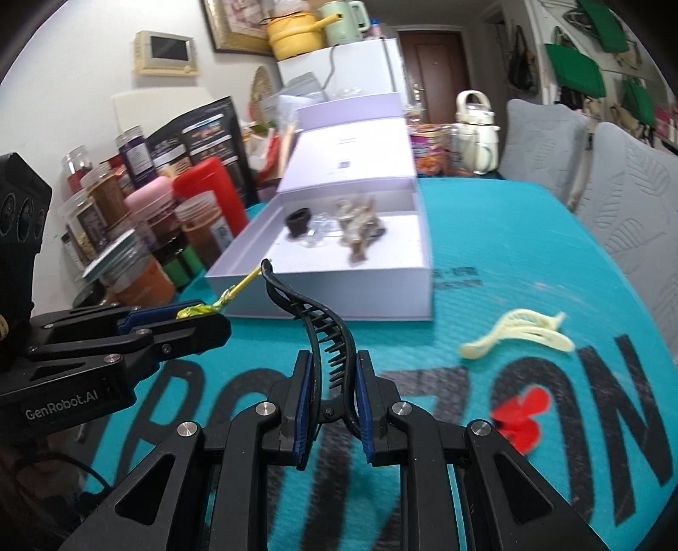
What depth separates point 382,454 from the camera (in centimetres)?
6.5

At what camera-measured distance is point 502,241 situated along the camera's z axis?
11.07 inches

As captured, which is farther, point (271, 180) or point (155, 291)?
point (271, 180)

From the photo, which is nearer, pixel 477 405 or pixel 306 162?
pixel 477 405

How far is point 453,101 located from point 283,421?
4.17 metres

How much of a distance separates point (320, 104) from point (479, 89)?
346.7cm

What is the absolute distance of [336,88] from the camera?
2.773 ft

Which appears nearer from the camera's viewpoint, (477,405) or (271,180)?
(477,405)

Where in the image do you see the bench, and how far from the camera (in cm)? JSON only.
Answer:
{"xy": [487, 237], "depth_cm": 29.4}

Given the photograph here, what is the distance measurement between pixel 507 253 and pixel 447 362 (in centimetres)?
17.5

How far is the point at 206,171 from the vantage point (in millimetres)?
361

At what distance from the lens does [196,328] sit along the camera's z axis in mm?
116

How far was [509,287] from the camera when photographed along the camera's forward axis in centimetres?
22.6

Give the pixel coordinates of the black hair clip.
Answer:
(326,334)

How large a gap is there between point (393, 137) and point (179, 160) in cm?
41.7

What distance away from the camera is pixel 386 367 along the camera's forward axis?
19.8 centimetres

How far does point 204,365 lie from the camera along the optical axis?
0.773 feet

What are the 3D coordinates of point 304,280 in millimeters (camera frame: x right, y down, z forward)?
(-25, -7, 225)

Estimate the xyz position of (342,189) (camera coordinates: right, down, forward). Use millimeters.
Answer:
(14, -153, 381)
